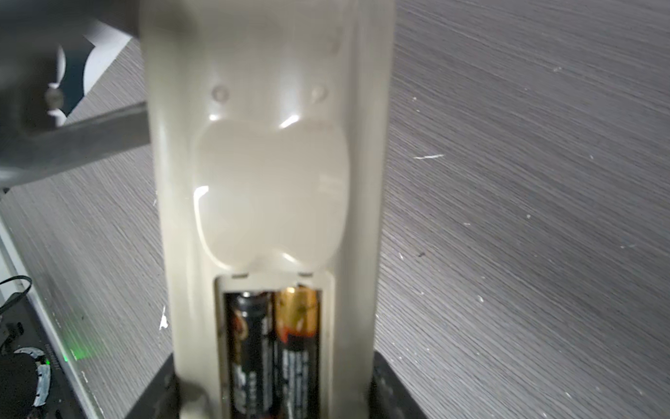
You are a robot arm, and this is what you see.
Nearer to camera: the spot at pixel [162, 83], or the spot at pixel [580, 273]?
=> the spot at pixel [162, 83]
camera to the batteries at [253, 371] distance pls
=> 71mm
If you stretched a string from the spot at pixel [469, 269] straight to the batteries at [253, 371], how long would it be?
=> 242mm
